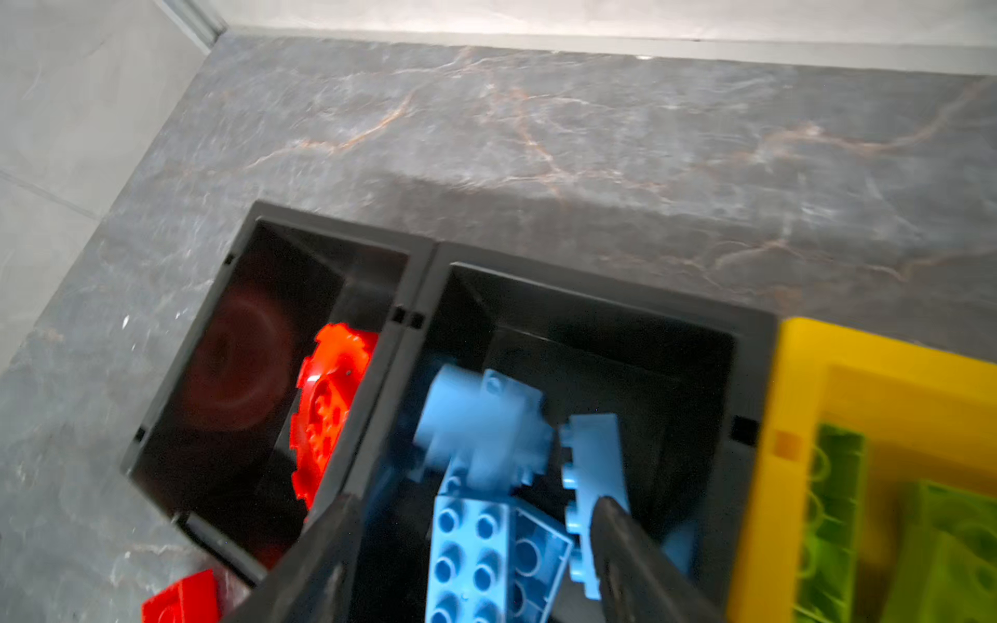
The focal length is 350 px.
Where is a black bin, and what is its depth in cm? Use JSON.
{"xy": [309, 271], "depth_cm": 22.5}
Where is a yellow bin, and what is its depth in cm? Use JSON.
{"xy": [867, 381], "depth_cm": 9.8}
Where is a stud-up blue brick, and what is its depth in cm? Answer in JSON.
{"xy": [590, 433], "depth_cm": 14.9}
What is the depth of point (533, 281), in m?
0.129
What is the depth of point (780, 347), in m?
0.101
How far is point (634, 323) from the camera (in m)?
0.127
